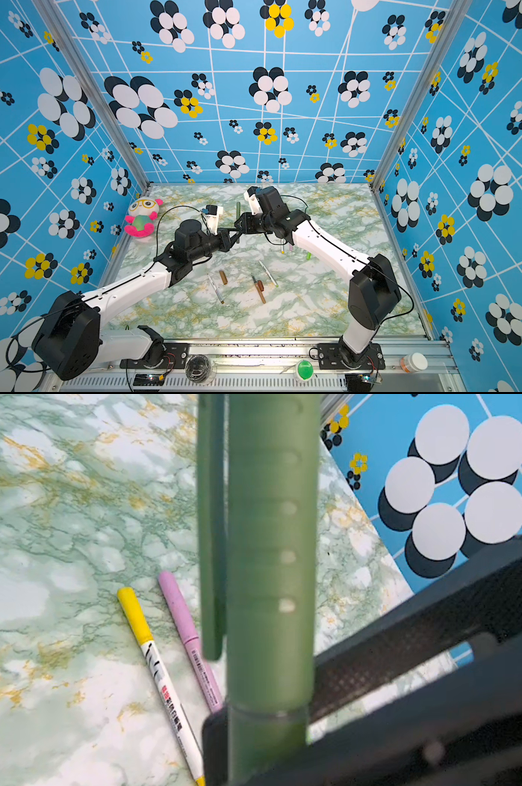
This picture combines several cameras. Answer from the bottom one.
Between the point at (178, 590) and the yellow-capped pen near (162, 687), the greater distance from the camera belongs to the point at (178, 590).
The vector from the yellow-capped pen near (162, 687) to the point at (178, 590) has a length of 8.3 cm.
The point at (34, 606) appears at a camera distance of 32.1 cm.
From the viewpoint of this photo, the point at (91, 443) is 43.2 cm away.
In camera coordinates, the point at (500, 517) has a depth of 67.9 cm.
